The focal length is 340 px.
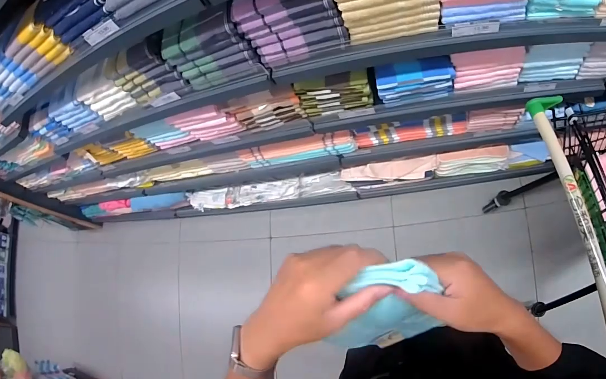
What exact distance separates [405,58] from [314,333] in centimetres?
68.9

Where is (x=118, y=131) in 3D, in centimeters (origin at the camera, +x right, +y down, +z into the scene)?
(-65.1, -18.5, 106.1)

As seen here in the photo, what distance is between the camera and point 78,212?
2.431 metres

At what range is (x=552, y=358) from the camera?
268 mm

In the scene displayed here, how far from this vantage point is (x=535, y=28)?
22.24 inches

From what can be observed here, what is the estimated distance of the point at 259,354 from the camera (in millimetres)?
300

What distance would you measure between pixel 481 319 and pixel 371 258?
0.122 metres

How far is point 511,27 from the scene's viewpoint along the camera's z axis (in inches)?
22.45

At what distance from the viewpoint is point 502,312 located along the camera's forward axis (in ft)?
0.889

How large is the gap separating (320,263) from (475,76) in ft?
2.405

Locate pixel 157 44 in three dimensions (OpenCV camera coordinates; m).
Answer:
(-0.339, -0.315, 0.679)

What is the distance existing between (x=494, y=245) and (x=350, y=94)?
101.7 centimetres

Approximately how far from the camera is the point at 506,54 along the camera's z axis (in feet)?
2.282

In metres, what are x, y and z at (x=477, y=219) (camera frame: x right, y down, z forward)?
(0.764, 0.143, 1.380)

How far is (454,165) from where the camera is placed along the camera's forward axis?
1.241m

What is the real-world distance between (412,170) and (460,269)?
1063mm

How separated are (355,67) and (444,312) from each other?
2.101ft

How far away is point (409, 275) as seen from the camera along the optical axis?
26.5cm
